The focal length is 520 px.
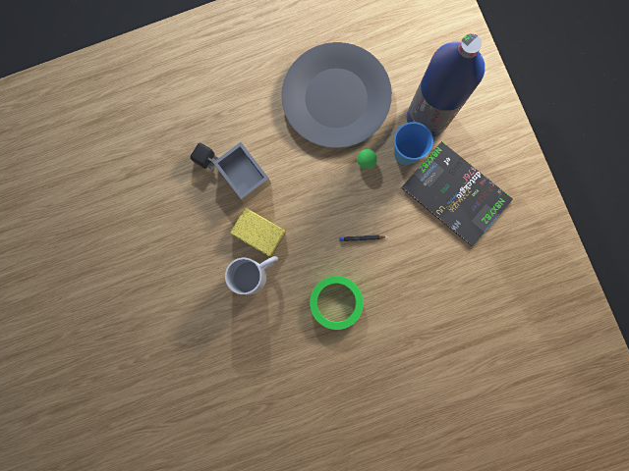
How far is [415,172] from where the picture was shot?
1.047m

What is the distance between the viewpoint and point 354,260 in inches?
40.91

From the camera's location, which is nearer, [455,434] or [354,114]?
[455,434]

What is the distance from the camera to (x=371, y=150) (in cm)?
103.5

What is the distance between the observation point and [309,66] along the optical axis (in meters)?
1.076

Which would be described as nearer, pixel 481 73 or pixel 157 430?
pixel 481 73

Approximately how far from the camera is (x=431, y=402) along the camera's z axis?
1004 millimetres

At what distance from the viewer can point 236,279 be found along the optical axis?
103.3 centimetres

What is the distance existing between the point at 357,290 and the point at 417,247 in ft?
0.497

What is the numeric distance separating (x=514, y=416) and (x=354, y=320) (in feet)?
1.165

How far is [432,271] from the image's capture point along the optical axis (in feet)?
3.394

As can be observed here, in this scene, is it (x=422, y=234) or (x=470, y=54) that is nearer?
(x=470, y=54)

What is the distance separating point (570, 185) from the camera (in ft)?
5.911

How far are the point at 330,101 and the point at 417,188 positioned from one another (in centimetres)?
25.5

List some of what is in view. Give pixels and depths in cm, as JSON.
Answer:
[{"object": "mug", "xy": [248, 275], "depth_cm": 103.4}, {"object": "sponge", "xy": [257, 232], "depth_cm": 101.7}, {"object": "plate", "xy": [336, 94], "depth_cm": 107.7}, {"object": "bin", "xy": [243, 173], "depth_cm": 106.1}]

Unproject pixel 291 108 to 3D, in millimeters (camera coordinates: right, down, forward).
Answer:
(-48, -262, 1061)

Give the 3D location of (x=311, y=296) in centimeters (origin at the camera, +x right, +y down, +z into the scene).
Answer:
(-0.7, 12.0, 100.8)

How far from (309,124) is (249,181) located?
171 millimetres
